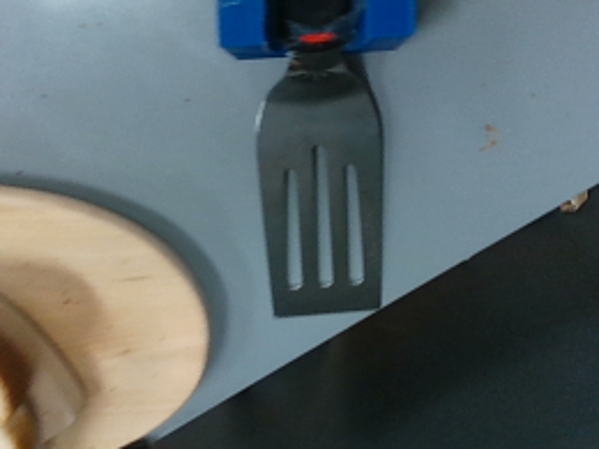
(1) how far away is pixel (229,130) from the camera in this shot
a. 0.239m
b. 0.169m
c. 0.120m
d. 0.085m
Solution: a. 0.239m
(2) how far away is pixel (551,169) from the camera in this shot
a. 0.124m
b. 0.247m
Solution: b. 0.247m
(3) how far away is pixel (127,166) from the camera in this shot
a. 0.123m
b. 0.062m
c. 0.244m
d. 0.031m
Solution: c. 0.244m
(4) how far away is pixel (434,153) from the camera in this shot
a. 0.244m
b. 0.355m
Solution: a. 0.244m
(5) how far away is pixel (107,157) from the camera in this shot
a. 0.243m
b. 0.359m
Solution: a. 0.243m
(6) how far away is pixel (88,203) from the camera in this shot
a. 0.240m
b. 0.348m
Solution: a. 0.240m
